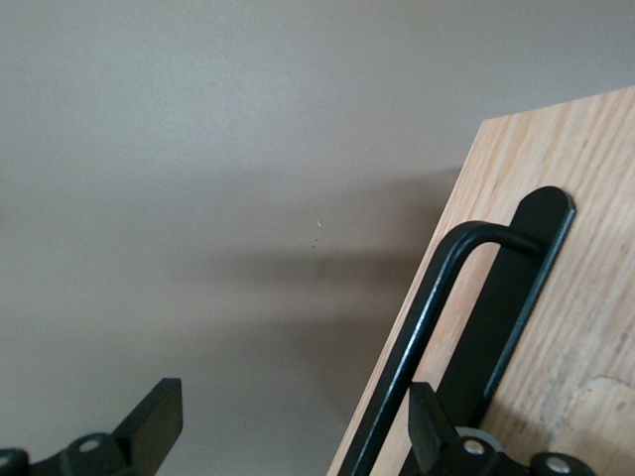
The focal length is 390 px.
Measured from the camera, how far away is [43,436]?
38.7cm

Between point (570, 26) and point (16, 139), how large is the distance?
1.751ft

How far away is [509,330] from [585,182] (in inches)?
2.63

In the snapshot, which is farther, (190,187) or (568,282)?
(190,187)

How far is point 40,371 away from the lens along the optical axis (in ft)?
1.231

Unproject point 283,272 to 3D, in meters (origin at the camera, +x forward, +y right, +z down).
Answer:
(0.391, -0.038, 0.029)

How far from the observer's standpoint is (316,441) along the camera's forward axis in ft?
1.423

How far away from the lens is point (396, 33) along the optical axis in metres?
0.363

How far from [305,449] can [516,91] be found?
17.59 inches

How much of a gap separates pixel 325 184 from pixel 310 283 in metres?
0.101

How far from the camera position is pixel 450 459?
0.097 m

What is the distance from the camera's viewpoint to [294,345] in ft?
1.338

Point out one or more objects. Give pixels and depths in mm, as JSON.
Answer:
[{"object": "black bar handle", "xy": [417, 342], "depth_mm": 140}]

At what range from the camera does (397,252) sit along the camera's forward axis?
0.404m

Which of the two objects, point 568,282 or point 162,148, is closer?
point 568,282

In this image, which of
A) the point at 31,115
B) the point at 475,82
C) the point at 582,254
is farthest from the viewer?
the point at 475,82

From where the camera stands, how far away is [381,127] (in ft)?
1.239

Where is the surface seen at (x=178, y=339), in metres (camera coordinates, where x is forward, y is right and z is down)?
(0.389, -0.144, 0.098)
